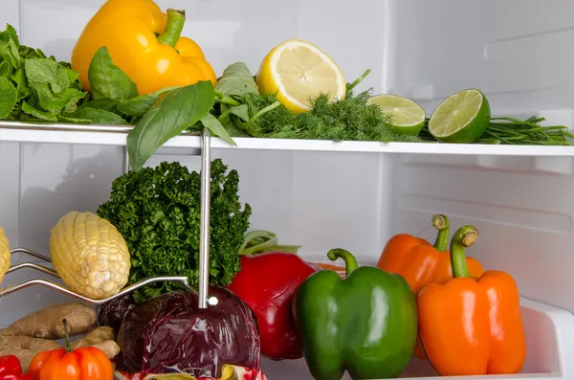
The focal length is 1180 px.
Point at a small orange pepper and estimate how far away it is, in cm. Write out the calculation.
Location: (471, 318)
Opposite edges: (457, 230), (484, 373)
Size in pixels = sqrt((484 - 457)**2 + (373 - 230)**2) = 146 px
True size ~ 11.0 cm
Distance from the camera = focal length * true size / size in pixels = 1180 * 11.0 / 146 = 88.9 cm
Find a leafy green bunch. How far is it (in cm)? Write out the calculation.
Location: (176, 224)
Opposite edges: (98, 209), (243, 235)
Size in pixels = sqrt((243 - 98)**2 + (235 - 209)**2) = 147 px
True size ~ 11.0 cm
Distance from the camera = focal length * true size / size in pixels = 1180 * 11.0 / 147 = 88.3 cm
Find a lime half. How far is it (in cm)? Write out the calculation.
Location: (460, 118)
Opposite edges: (431, 134), (487, 101)
Size in pixels = sqrt((487 - 431)**2 + (134 - 101)**2) = 65 px
True size ~ 4.9 cm
Distance from the camera = focal length * true size / size in pixels = 1180 * 4.9 / 65 = 89.0 cm
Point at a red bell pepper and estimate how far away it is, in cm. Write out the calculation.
Location: (273, 299)
Opposite edges: (266, 253), (281, 358)
Size in pixels = sqrt((281 - 266)**2 + (358 - 253)**2) = 106 px
True size ~ 8.4 cm
Distance from the camera = focal length * true size / size in pixels = 1180 * 8.4 / 106 = 93.5 cm
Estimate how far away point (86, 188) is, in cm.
105.7
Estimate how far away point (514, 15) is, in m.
0.967
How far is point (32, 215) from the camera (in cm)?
103.8
